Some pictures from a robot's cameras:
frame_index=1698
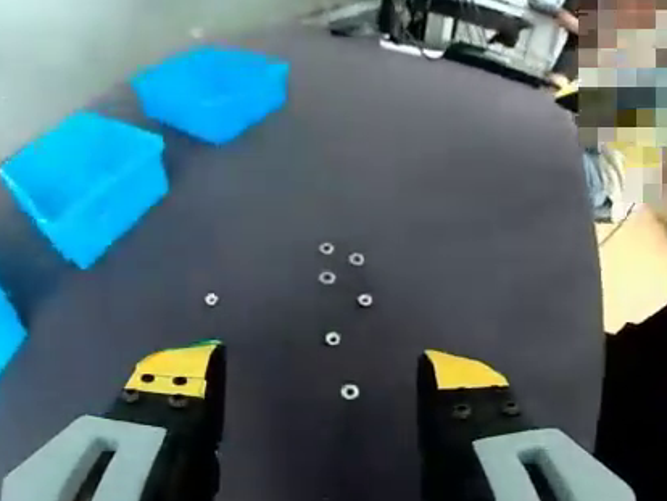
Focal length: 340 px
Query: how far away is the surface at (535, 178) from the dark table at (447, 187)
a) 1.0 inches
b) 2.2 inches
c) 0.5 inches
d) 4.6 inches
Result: d) 4.6 inches
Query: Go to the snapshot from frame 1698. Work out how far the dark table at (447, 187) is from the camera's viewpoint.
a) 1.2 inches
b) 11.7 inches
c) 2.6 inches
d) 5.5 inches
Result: b) 11.7 inches
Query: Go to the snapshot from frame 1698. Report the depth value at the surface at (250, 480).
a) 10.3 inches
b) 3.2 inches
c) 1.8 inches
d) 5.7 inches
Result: d) 5.7 inches
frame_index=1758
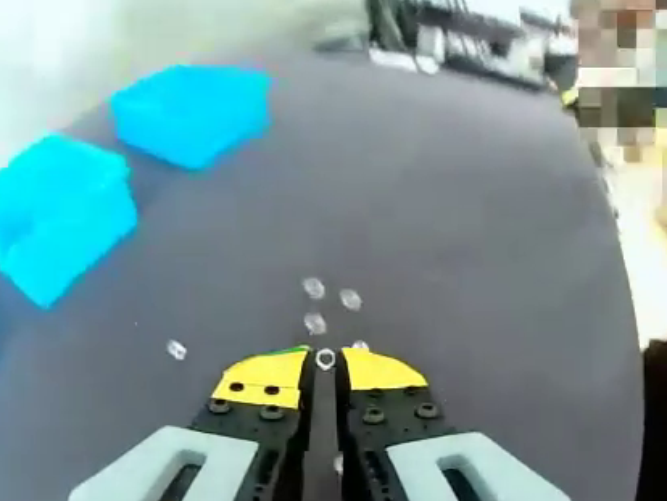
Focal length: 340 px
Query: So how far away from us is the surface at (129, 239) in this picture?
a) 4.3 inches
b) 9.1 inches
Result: b) 9.1 inches
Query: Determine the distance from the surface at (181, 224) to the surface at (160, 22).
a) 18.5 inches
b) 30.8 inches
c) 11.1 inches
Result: a) 18.5 inches
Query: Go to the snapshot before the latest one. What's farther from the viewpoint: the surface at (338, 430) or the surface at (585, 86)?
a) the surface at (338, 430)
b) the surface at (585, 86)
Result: b) the surface at (585, 86)
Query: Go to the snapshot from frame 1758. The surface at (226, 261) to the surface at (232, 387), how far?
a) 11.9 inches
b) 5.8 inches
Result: b) 5.8 inches
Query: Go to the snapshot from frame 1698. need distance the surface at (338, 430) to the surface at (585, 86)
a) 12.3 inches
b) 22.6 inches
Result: a) 12.3 inches
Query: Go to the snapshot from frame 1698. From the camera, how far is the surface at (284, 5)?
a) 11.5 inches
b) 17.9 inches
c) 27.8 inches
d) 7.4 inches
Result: c) 27.8 inches
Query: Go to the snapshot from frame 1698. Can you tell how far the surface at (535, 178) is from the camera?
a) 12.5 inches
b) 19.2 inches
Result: a) 12.5 inches
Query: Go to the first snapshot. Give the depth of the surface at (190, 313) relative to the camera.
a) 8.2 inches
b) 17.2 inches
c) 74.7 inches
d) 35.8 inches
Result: a) 8.2 inches
